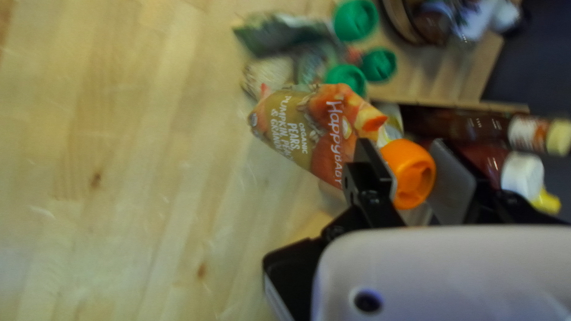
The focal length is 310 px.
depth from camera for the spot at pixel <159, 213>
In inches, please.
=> ~13.6 inches
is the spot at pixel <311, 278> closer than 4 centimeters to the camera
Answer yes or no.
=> No
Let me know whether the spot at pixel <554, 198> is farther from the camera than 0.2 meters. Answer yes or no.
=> Yes
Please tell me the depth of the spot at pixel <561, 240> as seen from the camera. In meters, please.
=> ~0.076 meters
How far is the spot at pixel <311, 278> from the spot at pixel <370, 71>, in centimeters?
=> ~21.2 centimeters
